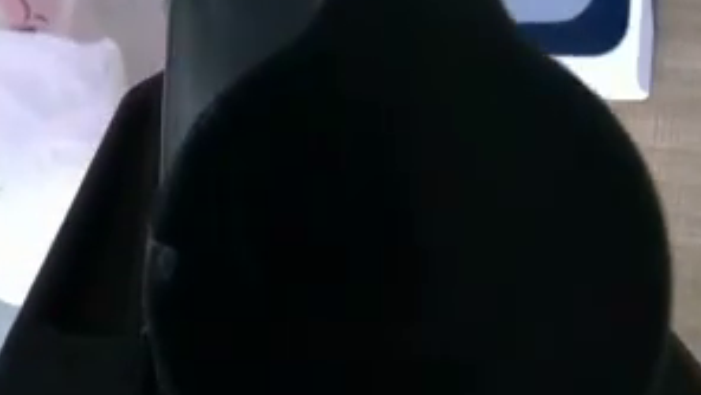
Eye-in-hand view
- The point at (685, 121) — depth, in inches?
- 12.3 inches.
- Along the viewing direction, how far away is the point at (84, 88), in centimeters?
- 39.9 centimeters.
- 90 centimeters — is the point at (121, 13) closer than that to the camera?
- Yes.
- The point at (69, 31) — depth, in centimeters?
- 42.0 centimeters.
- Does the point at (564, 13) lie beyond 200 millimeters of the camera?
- Yes.
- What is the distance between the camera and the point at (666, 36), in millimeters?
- 313 millimeters.
